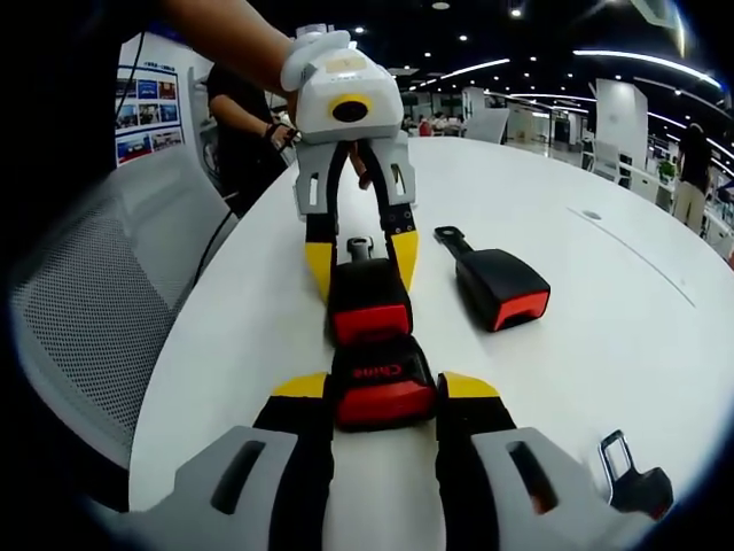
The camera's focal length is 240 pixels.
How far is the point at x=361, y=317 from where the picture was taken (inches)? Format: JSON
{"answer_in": 5.3}

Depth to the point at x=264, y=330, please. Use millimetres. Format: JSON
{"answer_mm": 172}

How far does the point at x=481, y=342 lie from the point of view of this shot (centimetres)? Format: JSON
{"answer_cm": 14.3}

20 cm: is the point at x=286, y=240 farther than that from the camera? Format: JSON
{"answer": true}

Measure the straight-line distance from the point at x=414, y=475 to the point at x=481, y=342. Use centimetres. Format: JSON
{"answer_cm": 9.4}

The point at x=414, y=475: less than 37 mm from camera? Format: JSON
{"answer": false}

